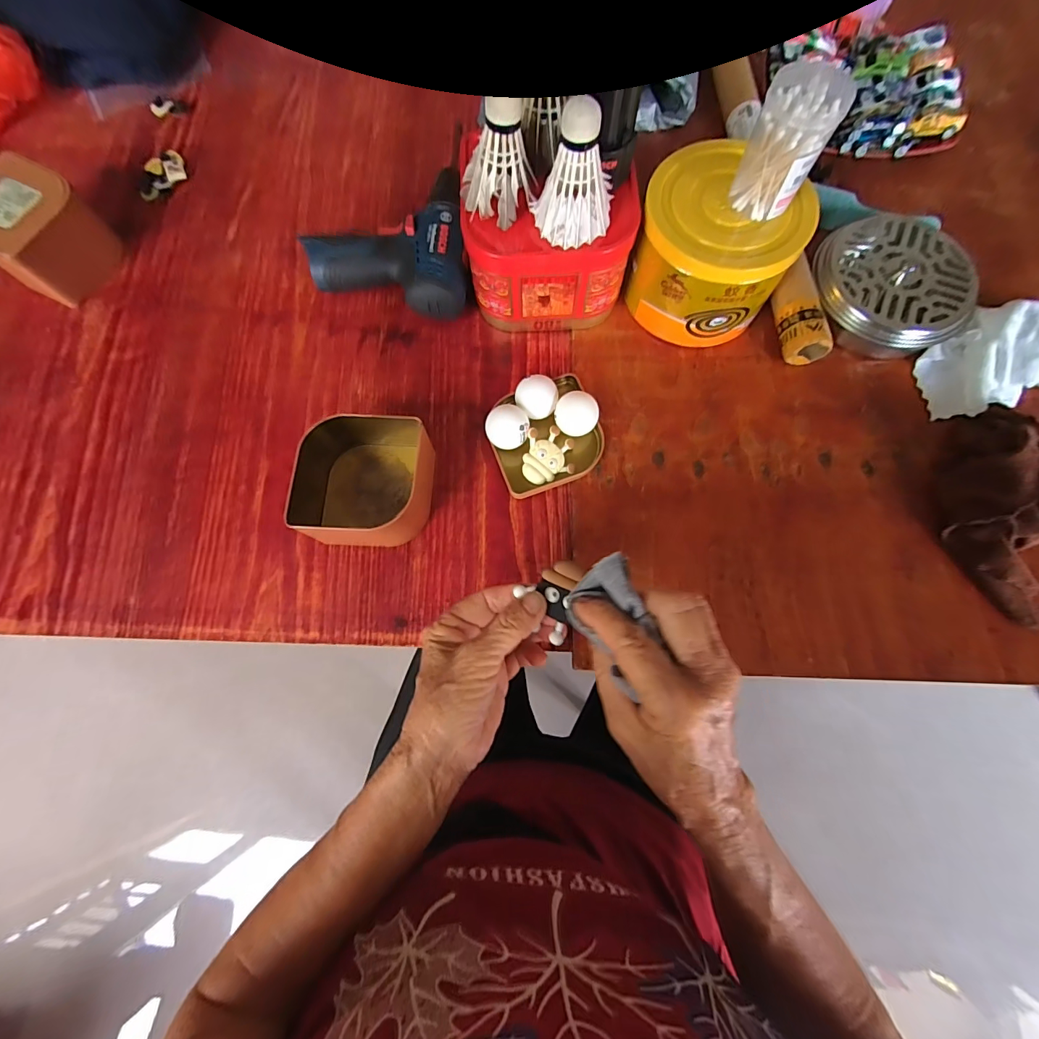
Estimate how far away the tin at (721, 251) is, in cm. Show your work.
Endpoints: (745, 142), (636, 321)
Actual size ≈ 19.2 cm
Apparent size = √((745 - 636)² + (321 - 142)²) = 210 px
Focal length ≈ 440 px
Distance = focal length × actual size / apparent size = 440 × 19.2 / 210 = 40.2 cm
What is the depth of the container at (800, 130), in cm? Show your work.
Endpoints: (836, 62), (740, 215)
Actual size ≈ 13.3 cm
Apparent size = √((836 - 740)² + (215 - 62)²) = 181 px
Distance = focal length × actual size / apparent size = 440 × 13.3 / 181 = 32.3 cm
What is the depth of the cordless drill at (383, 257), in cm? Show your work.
Endpoints: (456, 126), (456, 318)
Actual size ≈ 19.3 cm
Apparent size = 318 - 126 = 192 px
Distance = focal length × actual size / apparent size = 440 × 19.3 / 192 = 44.2 cm
